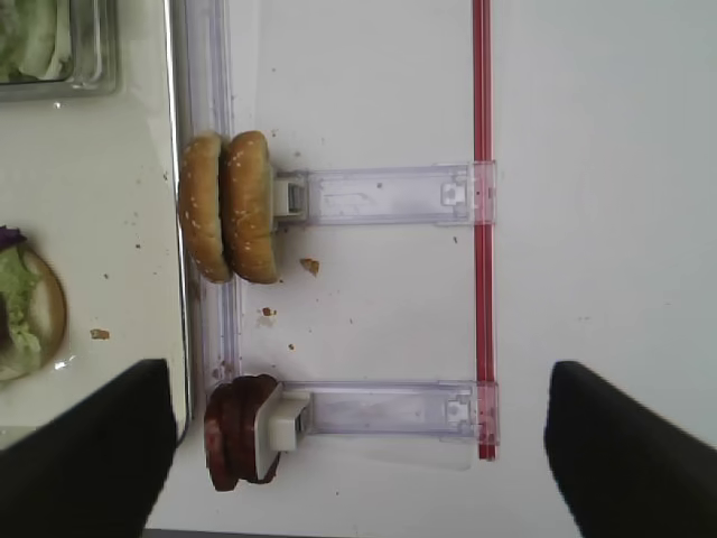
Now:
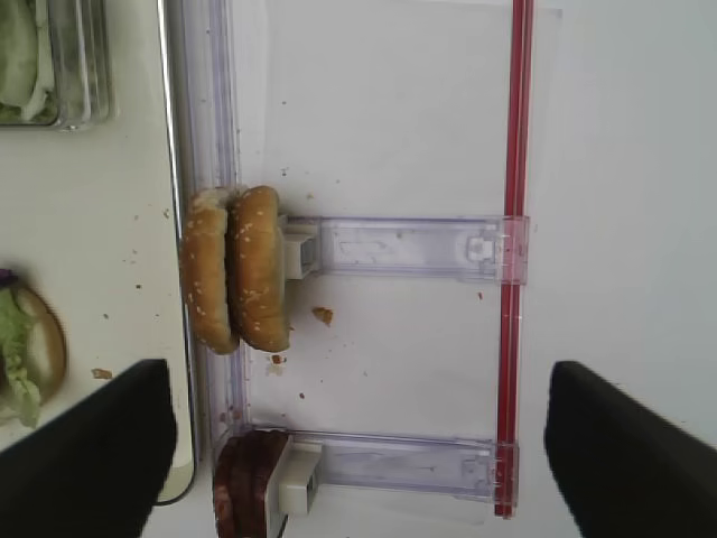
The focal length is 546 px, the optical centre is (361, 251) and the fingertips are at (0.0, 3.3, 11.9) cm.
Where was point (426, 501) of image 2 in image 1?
[412, 447]
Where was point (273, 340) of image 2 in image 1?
[263, 260]
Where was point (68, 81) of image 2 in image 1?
[83, 53]
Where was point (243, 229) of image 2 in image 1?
[235, 157]
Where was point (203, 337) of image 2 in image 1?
[197, 257]
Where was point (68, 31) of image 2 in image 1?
[85, 8]
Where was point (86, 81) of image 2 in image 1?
[99, 52]
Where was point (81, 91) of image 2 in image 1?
[94, 61]
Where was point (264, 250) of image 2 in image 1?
[254, 173]
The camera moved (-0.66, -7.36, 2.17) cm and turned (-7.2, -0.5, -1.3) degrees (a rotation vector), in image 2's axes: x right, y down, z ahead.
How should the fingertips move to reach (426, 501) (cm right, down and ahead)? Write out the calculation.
In image 1: (412, 447)
Lens distortion: small
Corrected for the turn = (412, 447) rotated by (7.2, 0.5, 1.3) degrees = (411, 374)
Shift in y = 374 - 501 = -127 px
Pixels from centre = 374 - 251 = 123 px
Depth = (focal length × move down - pixels from centre × move ahead) / shift = (546 × (-7.36) - 123 × 2.17) / (-127) = (-4018.56 - 266.91) / (-127) = -4285.47 / (-127) = 33.7 cm
Right of the camera ≈ 4.0 cm
Down from the camera ≈ 15.3 cm
Offset = (right, down, depth) - fingertips = (4.0, 15.3, 33.7) - (0.0, 3.3, 11.9) = (4.0, 12.0, 21.8) cm
Between the fingers? no
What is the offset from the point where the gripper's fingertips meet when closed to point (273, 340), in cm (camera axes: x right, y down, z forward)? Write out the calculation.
In image 1: (263, 260)
Lens distortion: small
Corrected for the turn = (263, 260) rotated by (7.2, 0.5, 1.3) degrees = (268, 189)
Shift in y = 189 - 340 = -151 px
Pixels from centre = 189 - 251 = -62 px
Depth = (focal length × move down - pixels from centre × move ahead) / shift = (546 × (-7.36) - (-62) × 2.17) / (-151) = (-4018.56 - (-134.54)) / (-151) = -3884.02 / (-151) = 25.7 cm
Right of the camera = (x - centre x) × depth / focal length = (273 - 361) × 25.7 / 546 = -4.1 cm
Down from the camera = (y - centre y) × depth / focal length = (340 - 251) × 25.7 / 546 = 4.2 cm
Offset = (right, down, depth) - fingertips = (-4.1, 4.2, 25.7) - (0.0, 3.3, 11.9) = (-4.1, 0.9, 13.8) cm
Between the fingers? no
